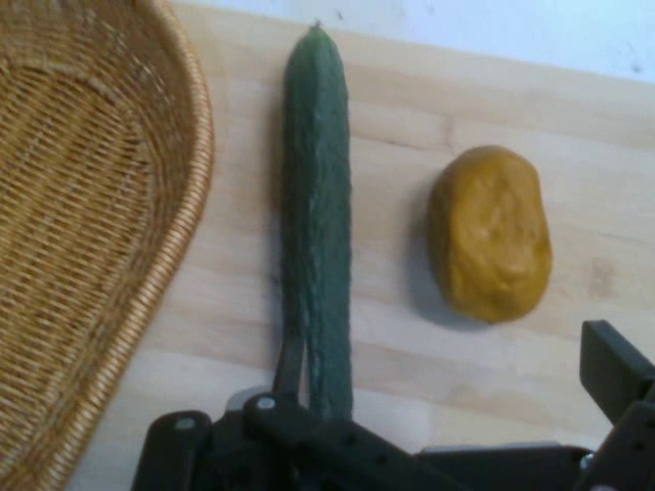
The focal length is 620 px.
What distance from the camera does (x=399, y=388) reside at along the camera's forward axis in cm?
32.9

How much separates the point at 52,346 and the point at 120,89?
0.497 ft

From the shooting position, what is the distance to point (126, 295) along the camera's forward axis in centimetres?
33.4

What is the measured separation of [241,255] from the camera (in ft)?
1.135

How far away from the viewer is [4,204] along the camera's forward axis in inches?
13.69

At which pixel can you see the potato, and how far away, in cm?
(490,233), 30.6 cm

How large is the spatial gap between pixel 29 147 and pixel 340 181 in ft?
0.593

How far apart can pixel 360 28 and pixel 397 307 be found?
0.583 feet

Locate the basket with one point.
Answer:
(155, 235)

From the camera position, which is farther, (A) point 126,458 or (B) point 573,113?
(B) point 573,113

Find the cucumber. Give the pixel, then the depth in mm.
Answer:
(315,205), 322 mm

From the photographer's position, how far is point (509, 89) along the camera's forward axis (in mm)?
381

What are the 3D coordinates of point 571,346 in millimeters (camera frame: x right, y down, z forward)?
(132, 55, 338)

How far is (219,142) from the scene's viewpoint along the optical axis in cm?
36.4

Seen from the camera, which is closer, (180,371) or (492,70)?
(180,371)

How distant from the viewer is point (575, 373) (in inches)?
13.18

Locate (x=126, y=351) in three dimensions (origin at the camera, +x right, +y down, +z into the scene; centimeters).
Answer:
(-8.4, 4.4, 25.8)

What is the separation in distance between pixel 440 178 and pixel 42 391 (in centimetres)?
23.5

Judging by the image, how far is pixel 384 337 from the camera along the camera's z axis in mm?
336
